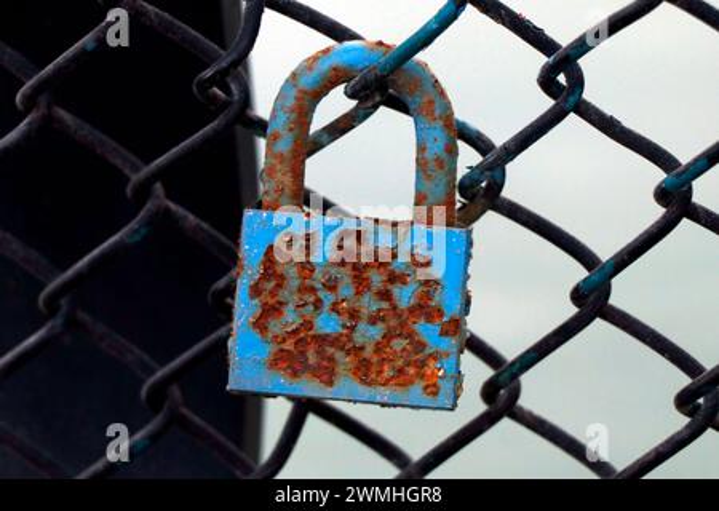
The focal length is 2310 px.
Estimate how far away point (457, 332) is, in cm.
40.0
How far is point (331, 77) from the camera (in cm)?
41.5
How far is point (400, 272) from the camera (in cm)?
40.3
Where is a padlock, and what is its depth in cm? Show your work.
Pixel: (353, 265)
Endpoints: (347, 400), (363, 42)
Span in pixels = sqrt((363 - 347)^2 + (400 - 42)^2) = 358 px
True span: about 6.2 cm
Depth = focal length * true span / span in pixels = 2310 * 6.2 / 358 = 40.0 cm
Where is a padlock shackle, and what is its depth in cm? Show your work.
Pixel: (320, 87)
Endpoints: (270, 117), (456, 136)
Span in pixels = sqrt((456 - 270)^2 + (136 - 117)^2) = 187 px
True span: about 3.3 cm
Depth = focal length * true span / span in pixels = 2310 * 3.3 / 187 = 40.8 cm
